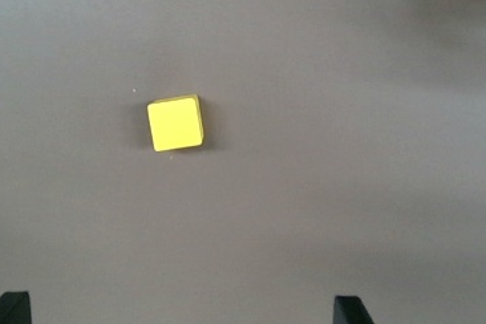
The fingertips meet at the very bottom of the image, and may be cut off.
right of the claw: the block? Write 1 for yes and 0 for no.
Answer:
0
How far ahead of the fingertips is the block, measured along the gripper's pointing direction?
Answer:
roughly 364 mm
